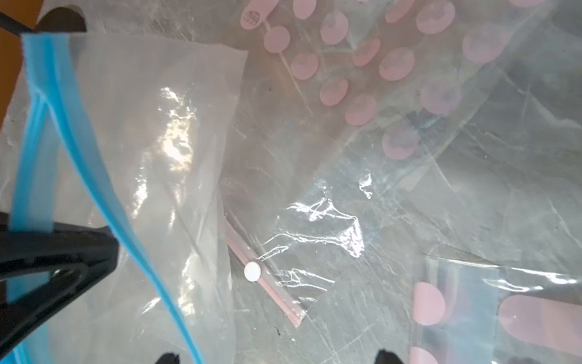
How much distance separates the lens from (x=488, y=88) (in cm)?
25.5

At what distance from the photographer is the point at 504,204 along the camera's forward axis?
23.9 cm

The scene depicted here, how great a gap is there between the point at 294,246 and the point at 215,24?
0.242 m

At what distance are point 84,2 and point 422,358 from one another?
0.573 m

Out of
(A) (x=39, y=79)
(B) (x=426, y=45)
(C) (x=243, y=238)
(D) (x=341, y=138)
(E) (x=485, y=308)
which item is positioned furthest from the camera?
(C) (x=243, y=238)

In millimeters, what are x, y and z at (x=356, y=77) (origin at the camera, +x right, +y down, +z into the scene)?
(56, -85, 292)

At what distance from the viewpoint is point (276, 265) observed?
11.51 inches

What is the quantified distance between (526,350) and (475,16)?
211mm

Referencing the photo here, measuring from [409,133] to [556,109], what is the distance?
0.094 m

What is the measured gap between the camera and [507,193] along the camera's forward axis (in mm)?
240

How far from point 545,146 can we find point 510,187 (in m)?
0.034

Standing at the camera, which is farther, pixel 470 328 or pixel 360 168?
pixel 360 168

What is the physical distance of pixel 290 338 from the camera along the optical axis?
0.279m

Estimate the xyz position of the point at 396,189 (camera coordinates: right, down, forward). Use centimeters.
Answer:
(8.1, 0.6, 26.6)

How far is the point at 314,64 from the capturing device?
1.010ft

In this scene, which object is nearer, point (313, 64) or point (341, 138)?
point (341, 138)

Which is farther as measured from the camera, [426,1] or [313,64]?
[313,64]

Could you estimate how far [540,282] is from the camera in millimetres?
224

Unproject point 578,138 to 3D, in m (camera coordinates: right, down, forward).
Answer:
(0.190, -0.027, 0.230)

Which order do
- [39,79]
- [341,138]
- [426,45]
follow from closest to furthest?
[39,79]
[426,45]
[341,138]

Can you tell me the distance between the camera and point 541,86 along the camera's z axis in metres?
0.242

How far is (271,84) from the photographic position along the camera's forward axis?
323 millimetres

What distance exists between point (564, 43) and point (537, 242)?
0.131 metres
